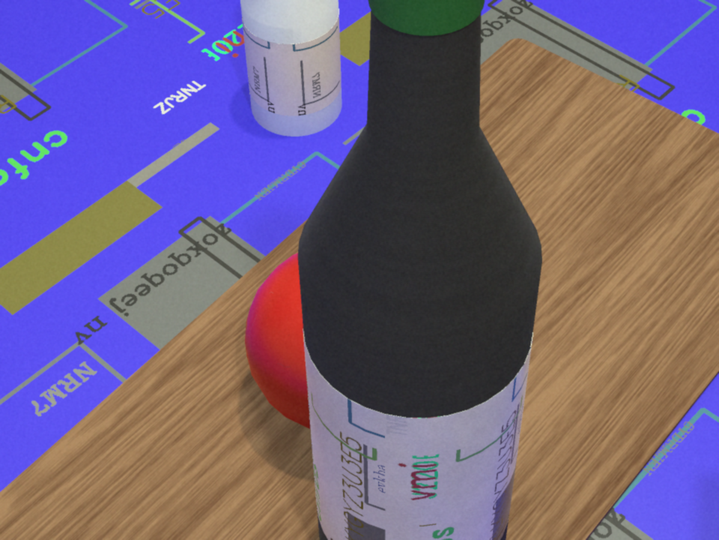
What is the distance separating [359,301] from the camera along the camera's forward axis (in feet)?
1.305

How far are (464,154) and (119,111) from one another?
406 millimetres

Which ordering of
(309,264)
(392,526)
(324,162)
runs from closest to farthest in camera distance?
(309,264)
(392,526)
(324,162)

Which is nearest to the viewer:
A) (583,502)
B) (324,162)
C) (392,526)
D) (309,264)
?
(309,264)

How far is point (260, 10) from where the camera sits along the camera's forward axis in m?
0.674

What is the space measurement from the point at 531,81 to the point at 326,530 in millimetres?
326

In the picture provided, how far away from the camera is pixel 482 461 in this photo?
457 mm

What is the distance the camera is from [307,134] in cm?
73.0

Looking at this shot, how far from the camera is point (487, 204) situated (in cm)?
38.8

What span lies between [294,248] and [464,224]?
0.296 m

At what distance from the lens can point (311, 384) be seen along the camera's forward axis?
0.455m

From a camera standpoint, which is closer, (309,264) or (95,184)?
(309,264)

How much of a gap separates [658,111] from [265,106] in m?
0.211

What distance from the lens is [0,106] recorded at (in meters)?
0.749

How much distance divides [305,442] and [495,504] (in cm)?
13.1

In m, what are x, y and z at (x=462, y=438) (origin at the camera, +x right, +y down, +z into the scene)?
(0.033, 0.054, 0.439)

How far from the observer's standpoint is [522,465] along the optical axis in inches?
23.22

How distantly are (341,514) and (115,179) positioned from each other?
0.932 feet

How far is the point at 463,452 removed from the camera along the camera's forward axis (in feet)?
1.463

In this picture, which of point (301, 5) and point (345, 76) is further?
point (345, 76)

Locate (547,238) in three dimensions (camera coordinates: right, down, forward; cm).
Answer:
(9.3, -1.6, 67.5)

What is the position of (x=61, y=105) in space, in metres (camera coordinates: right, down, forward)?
(-0.164, -0.090, 0.749)

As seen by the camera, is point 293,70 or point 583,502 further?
point 293,70
